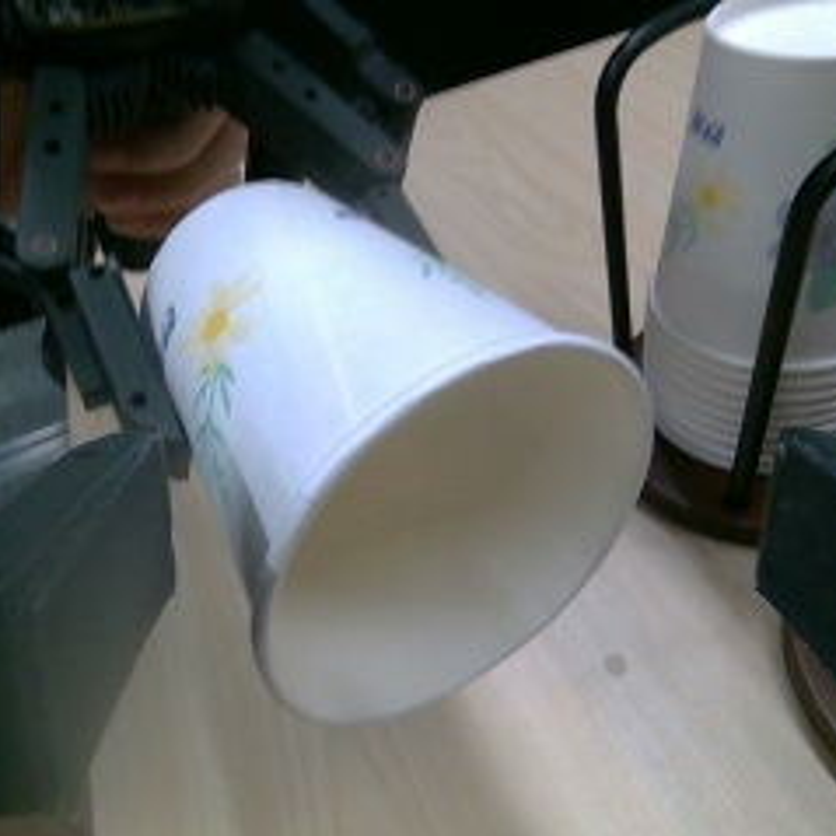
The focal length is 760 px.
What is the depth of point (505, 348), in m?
0.089
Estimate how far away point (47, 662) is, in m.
0.062
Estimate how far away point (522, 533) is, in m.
0.125
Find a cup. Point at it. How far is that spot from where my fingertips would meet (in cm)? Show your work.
Where the fingertips would meet: at (457, 463), depth ≈ 11.2 cm
Cup: at (390, 585), depth ≈ 12.0 cm
Ahead = object depth - fingertip depth = 12.0 - 11.2 = 0.8 cm
Right of the fingertips ≈ -1.0 cm
Down from the fingertips ≈ 2.0 cm
Total distance = √(ahead² + right² + down²) = √(0.8² + (-1.0)² + 2.0²) = 2.4 cm
